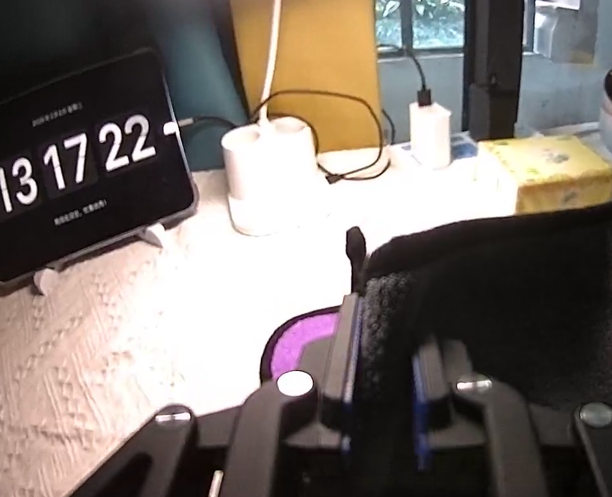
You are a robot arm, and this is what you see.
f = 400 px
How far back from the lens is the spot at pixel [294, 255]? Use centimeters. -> Around 34.2cm
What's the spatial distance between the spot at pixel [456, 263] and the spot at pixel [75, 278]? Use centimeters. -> Around 36.2cm
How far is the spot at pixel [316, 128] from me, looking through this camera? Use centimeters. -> Around 41.0cm
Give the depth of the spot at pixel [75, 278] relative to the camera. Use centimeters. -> Around 35.0cm
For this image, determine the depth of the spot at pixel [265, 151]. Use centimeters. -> Around 37.0cm
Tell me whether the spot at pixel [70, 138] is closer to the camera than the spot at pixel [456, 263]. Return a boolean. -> False
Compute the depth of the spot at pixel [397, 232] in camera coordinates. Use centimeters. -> Around 34.5cm
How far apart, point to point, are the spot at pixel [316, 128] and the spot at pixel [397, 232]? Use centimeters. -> Around 14.8cm
